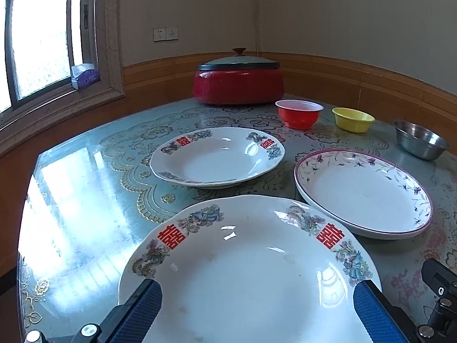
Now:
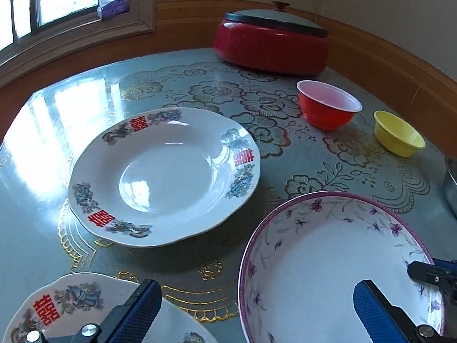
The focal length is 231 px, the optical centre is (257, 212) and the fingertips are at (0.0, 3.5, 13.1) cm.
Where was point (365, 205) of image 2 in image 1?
[348, 153]
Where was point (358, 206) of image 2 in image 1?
[344, 155]
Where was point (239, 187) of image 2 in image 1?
[274, 154]
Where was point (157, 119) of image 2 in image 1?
[195, 137]
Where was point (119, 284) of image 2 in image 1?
[233, 199]
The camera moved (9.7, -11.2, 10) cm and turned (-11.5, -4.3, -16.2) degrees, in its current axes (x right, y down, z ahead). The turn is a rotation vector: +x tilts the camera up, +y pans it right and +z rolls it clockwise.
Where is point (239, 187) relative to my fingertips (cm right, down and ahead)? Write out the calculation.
Same point in image 1: (274, 154)
Lens distortion: small
Without the rotation = (274, 154) rotated by (11.5, 4.3, 16.2) degrees = (317, 111)
Disparity in x = 317 - 239 = 78 px
Pixels from centre = 317 - 257 = 60 px
Depth = (focal length · move right - pixels from centre · move ahead) / disparity = (231 · 9.7 - 60 · 10) / 78 = (2240.7 - 600) / 78 = 1640.7 / 78 = 21.0 cm
Right of the camera = (x - centre x) · depth / focal length = (239 - 257) · 21.0 / 231 = -1.6 cm
Down from the camera = (y - centre y) · depth / focal length = (187 - 212) · 21.0 / 231 = -2.3 cm
Offset = (right, down, depth) - fingertips = (-1.6, -2.3, 21.0) - (0.0, 3.5, 13.1) = (-1.6, -5.8, 7.9) cm
Is that point where the fingertips would close? no
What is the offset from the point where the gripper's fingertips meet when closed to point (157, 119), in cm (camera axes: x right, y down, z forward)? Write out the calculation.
Same point in image 1: (195, 137)
Lens distortion: too large to triangulate
Estimated depth ≈ 25.7 cm
Right of the camera ≈ -12.7 cm
Down from the camera ≈ -11.8 cm
Offset = (right, down, depth) - fingertips = (-12.7, -11.8, 25.7) - (0.0, 3.5, 13.1) = (-12.7, -15.3, 12.6) cm
Is that point where the fingertips would close? no
